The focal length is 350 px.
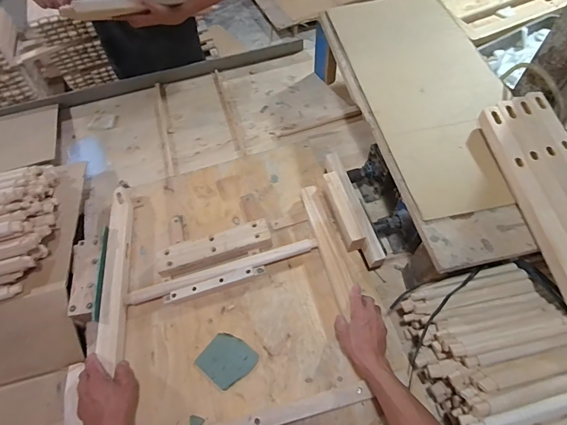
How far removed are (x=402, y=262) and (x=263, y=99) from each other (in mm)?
650

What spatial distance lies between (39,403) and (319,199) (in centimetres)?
70.8

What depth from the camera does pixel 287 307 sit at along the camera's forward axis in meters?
0.75

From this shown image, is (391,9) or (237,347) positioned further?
(391,9)

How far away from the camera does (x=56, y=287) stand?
72.1 cm

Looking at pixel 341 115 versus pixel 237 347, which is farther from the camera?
pixel 341 115

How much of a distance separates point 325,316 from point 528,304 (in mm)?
375

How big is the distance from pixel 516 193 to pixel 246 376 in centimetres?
61.9

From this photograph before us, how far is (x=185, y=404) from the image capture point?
2.163 feet

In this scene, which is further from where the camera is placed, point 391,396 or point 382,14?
point 382,14

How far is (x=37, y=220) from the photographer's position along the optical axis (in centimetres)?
76.5

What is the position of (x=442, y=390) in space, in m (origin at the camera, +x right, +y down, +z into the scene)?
(0.293, 0.327, 0.645)

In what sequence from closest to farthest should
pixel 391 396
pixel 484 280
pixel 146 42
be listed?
pixel 391 396
pixel 484 280
pixel 146 42

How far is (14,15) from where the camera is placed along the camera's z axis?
208.3cm

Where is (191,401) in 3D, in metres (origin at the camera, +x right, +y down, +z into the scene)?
(-0.172, 0.355, 0.661)

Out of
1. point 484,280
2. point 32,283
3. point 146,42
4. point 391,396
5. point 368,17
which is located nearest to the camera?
point 391,396

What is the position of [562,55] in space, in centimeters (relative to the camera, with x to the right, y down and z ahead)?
(53.1, -29.8, 66.4)

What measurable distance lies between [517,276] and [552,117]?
1.051 ft

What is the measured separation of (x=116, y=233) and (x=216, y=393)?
0.41m

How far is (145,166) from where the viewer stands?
1.00m

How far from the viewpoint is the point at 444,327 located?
631mm

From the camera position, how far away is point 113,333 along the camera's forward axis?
27.46 inches

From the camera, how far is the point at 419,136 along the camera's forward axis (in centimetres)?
76.2
